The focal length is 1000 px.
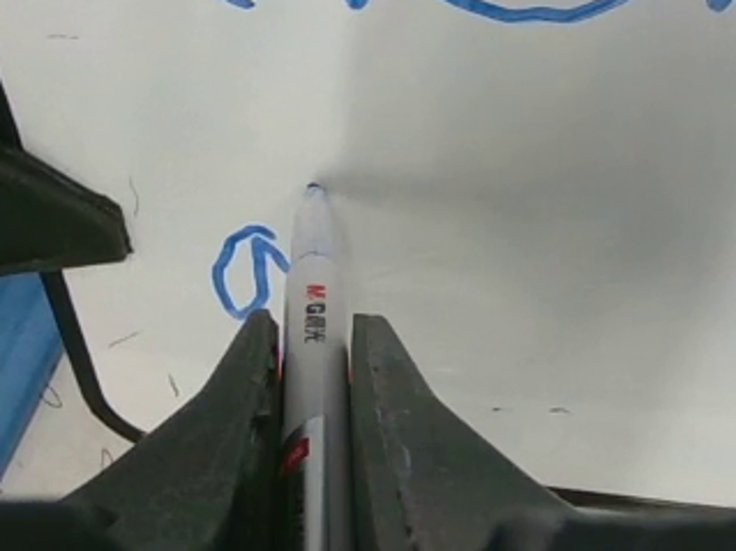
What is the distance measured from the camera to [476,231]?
0.198 m

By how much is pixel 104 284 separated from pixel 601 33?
0.126 meters

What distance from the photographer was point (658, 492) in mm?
237

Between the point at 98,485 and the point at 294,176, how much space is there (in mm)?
120

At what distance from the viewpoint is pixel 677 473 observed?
0.760 feet

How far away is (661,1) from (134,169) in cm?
10.8

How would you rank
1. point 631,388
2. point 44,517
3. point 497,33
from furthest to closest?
point 631,388
point 497,33
point 44,517

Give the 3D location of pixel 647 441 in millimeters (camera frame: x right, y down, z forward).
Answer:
(62, 37, 227)

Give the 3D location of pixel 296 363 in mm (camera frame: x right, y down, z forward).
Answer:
(-10, 12, 139)

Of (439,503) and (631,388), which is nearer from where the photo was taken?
(439,503)

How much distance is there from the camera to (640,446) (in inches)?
8.98

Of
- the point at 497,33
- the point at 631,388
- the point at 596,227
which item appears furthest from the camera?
the point at 631,388

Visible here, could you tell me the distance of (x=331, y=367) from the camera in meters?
0.137

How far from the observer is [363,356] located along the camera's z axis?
0.125 metres

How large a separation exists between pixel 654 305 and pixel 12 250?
0.443 feet

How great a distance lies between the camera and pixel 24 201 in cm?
20.5

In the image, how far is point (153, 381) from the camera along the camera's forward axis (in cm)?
25.0

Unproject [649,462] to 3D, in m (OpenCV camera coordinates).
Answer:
(0.063, 0.042, 0.231)

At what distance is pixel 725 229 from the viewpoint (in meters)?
0.186

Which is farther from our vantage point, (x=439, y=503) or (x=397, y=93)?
(x=397, y=93)

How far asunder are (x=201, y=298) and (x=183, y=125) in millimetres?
47

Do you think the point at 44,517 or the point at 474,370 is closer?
the point at 44,517

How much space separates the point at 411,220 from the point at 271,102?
3.6 centimetres
